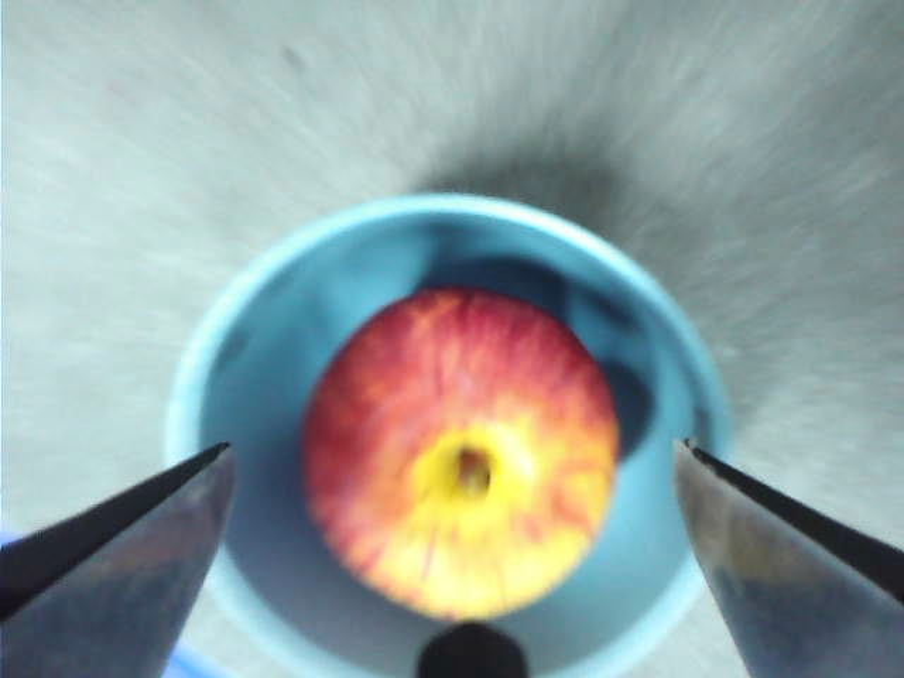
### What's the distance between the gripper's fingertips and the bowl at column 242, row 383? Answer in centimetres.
about 5.7 centimetres

